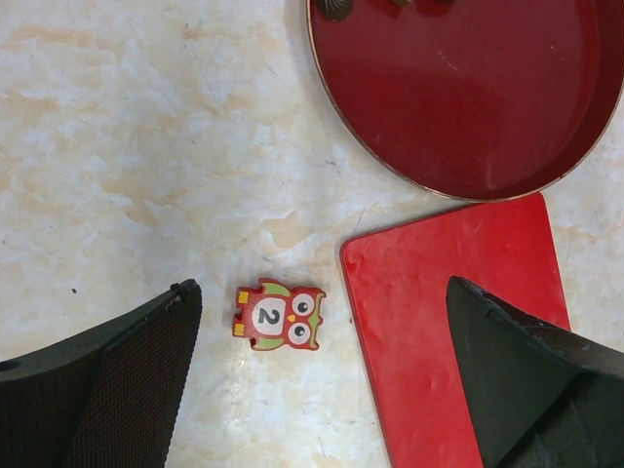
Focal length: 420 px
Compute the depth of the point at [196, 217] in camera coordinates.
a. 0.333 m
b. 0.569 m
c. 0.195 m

a.

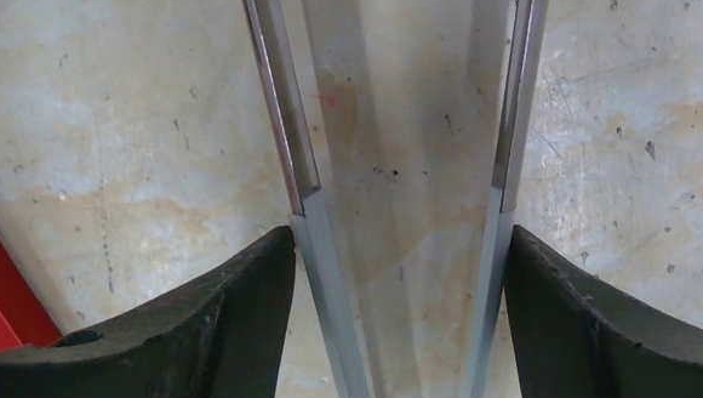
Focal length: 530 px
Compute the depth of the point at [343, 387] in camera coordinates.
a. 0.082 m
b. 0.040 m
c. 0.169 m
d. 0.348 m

c.

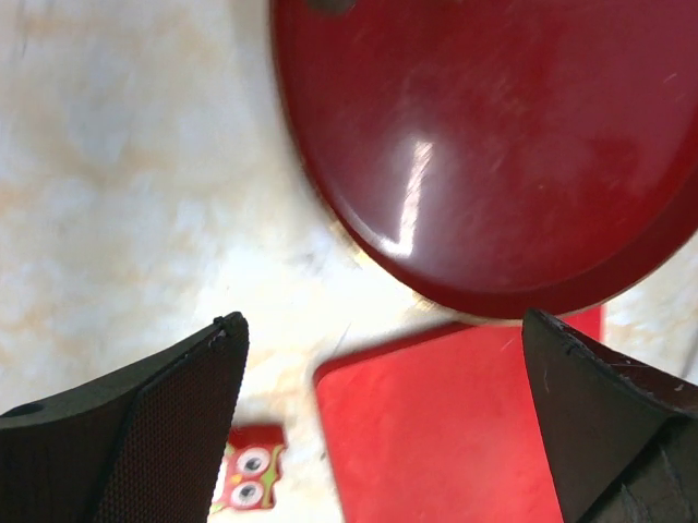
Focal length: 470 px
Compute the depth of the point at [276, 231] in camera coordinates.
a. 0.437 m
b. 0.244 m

b.

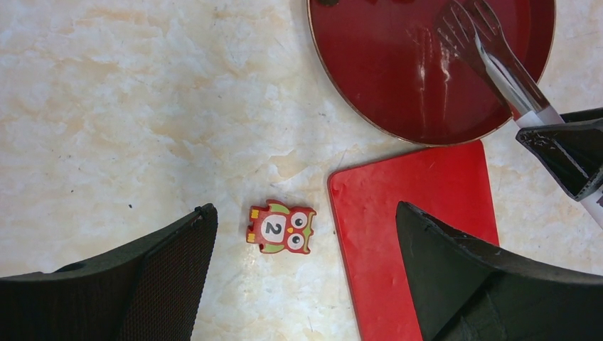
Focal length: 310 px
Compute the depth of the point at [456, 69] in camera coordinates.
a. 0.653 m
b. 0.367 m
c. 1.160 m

b.

